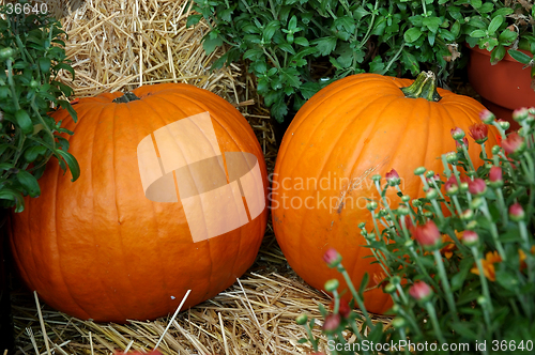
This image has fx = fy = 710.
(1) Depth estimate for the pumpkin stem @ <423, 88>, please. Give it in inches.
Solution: approx. 41.5 inches
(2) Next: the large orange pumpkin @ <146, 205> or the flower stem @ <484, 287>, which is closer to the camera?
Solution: the flower stem
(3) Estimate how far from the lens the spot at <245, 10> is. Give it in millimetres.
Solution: approx. 1187 millimetres
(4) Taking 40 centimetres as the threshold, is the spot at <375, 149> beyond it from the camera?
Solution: yes
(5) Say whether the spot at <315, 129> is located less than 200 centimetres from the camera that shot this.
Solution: yes
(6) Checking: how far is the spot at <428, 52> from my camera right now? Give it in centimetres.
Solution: approx. 115.9 centimetres
